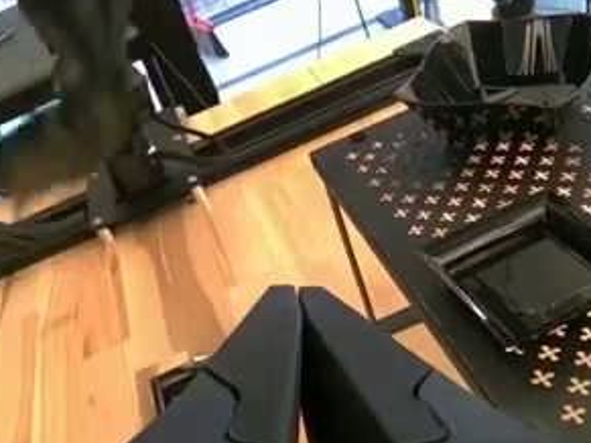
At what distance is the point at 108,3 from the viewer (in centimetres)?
34.5

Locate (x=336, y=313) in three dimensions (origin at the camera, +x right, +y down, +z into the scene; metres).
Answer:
(0.005, 0.013, 0.093)

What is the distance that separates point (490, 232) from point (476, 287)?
0.032m

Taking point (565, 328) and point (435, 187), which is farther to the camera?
point (435, 187)

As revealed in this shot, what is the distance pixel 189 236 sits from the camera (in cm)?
63.3

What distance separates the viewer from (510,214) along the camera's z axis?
288 mm

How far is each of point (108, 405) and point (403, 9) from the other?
8.573ft

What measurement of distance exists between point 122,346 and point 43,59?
698 millimetres

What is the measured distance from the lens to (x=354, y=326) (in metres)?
0.088

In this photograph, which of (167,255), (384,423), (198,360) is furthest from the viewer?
(167,255)

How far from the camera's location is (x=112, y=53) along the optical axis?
13.92 inches

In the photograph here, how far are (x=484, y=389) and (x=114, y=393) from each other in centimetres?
34.3

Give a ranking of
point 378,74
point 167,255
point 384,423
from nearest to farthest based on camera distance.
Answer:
point 384,423
point 167,255
point 378,74

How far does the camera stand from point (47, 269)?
26.15 inches

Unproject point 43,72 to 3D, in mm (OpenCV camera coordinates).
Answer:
(-401, -237, 1008)

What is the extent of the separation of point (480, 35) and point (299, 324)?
327mm

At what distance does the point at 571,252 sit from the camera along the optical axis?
0.264m

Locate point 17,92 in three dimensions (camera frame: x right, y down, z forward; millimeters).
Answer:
(-444, -205, 1007)

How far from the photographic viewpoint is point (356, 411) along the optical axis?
0.071m

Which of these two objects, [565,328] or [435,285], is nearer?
[565,328]

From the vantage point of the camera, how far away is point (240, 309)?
531 mm

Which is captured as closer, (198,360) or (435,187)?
(435,187)

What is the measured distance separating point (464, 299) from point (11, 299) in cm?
52.1
